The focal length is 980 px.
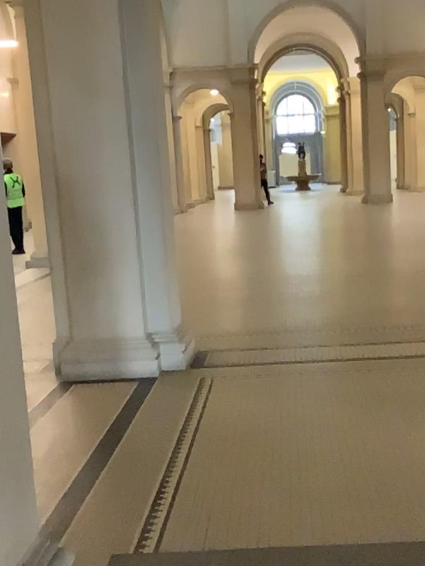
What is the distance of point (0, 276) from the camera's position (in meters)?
2.99

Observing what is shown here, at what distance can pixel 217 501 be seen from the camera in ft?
14.3

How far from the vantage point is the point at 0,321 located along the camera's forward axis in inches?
118

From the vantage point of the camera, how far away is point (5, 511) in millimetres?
2961
